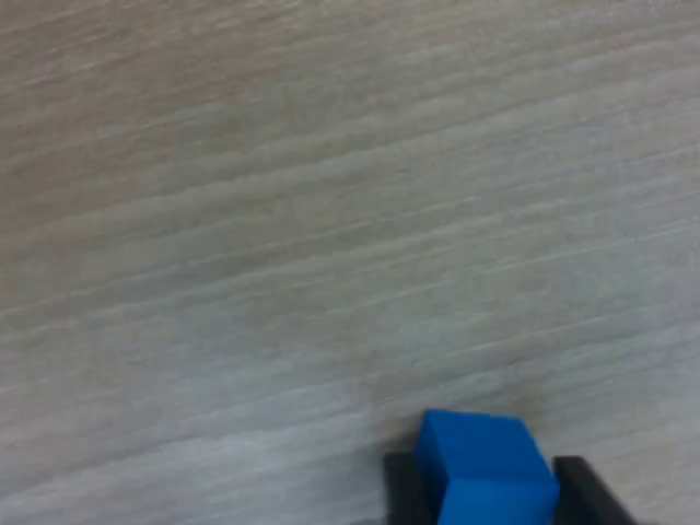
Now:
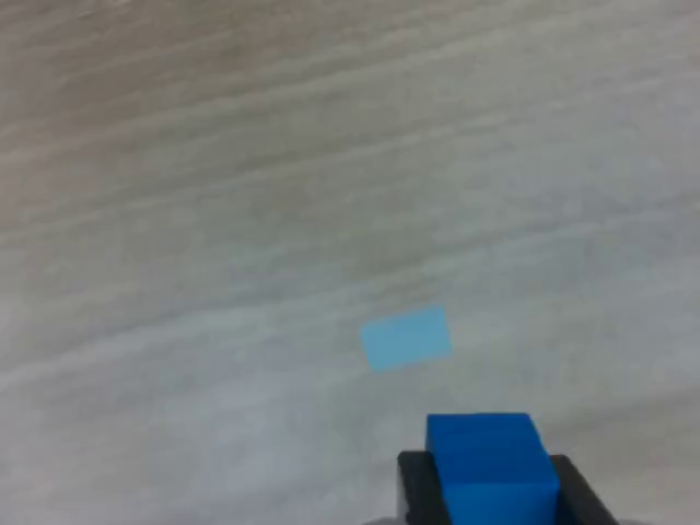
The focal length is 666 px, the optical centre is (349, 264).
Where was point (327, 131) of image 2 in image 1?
[344, 224]
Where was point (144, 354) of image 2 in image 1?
[114, 492]
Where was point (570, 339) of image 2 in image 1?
[642, 467]
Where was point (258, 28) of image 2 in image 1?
[258, 101]
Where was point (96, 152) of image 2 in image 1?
[52, 252]
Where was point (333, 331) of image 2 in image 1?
[349, 461]
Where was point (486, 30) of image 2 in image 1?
[547, 100]
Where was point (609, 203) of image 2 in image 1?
[696, 308]
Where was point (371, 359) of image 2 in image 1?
hidden
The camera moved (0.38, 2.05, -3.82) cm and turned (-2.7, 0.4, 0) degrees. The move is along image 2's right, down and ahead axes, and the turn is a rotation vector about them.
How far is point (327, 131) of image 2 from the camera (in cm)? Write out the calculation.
Match in image 1: (344, 224)
Lens distortion: small
With the camera's turn undone = (344, 224) rotated by (2.7, -0.4, 0) degrees = (339, 192)
Parallax in y = 192 - 131 = 61 px
Pixels from centre = 192 - 264 = -72 px
Depth = (focal length * move down - pixels from centre * move ahead) / parallax = (666 * 2.05 - (-72) * (-3.82)) / 61 = (1365.3 - 275.04) / 61 = 1090.26 / 61 = 17.9 cm
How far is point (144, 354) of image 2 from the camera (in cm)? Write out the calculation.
Match in image 1: (114, 492)
Lens distortion: small
With the camera's turn undone = (114, 492) rotated by (2.7, -0.4, 0) degrees = (112, 458)
Parallax in y = 458 - 354 = 104 px
Pixels from centre = 458 - 264 = 194 px
Depth = (focal length * move down - pixels from centre * move ahead) / parallax = (666 * 2.05 - 194 * (-3.82)) / 104 = (1365.3 - (-741.08)) / 104 = 2106.38 / 104 = 20.3 cm
